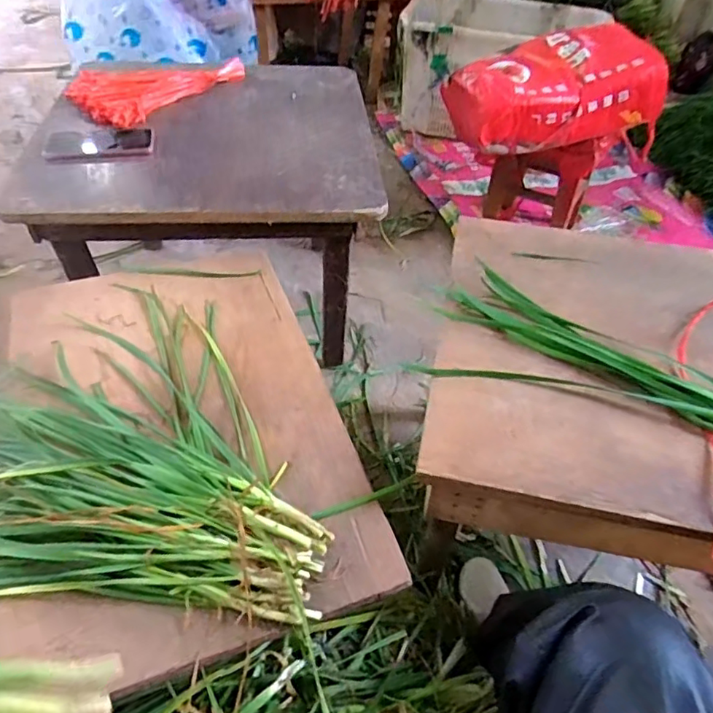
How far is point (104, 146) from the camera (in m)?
0.94
